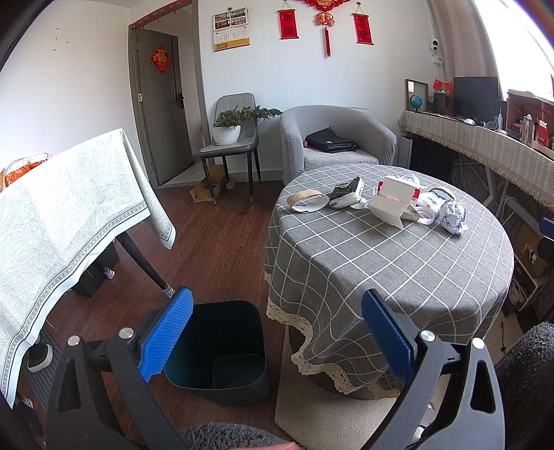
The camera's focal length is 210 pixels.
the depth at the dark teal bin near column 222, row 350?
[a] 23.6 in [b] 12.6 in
a
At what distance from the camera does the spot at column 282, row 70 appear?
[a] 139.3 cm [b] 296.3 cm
a
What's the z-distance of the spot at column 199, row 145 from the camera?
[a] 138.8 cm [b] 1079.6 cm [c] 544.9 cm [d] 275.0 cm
d
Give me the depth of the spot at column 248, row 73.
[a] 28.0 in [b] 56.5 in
b
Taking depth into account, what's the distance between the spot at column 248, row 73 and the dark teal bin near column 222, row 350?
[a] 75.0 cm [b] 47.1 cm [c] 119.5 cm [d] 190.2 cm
d
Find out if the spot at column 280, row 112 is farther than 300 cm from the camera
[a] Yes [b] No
b
